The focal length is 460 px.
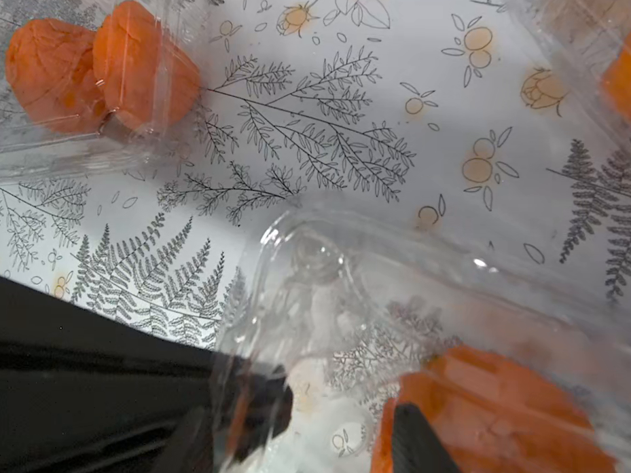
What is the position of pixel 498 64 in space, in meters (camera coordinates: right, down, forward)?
(0.086, -0.077, 0.212)

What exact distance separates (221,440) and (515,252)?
0.484ft

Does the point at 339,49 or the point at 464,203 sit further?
the point at 339,49

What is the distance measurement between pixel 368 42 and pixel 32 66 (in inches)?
7.79

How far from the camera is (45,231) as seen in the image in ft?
1.026

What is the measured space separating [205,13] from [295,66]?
0.264ft

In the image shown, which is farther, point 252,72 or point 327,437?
point 252,72

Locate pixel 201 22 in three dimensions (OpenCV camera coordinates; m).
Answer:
(-0.075, -0.131, 0.281)

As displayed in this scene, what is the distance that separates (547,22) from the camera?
20.5cm

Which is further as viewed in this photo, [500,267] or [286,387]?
[500,267]

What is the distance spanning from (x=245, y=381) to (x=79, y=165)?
0.252 meters

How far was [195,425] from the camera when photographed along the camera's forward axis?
9.2 cm

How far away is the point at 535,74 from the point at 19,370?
21.6 centimetres

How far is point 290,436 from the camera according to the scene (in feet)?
0.768

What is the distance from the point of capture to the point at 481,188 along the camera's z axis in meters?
0.211

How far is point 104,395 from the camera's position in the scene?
89 mm

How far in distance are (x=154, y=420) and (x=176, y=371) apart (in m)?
0.011

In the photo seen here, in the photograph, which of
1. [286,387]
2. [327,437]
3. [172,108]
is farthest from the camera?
[172,108]

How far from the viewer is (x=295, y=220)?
24.2cm

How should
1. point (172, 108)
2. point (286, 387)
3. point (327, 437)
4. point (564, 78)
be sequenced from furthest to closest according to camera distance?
point (172, 108) → point (327, 437) → point (564, 78) → point (286, 387)

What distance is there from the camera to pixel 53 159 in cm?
31.6

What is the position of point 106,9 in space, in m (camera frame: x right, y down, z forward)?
(-0.155, -0.157, 0.312)

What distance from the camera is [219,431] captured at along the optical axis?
10.9 cm
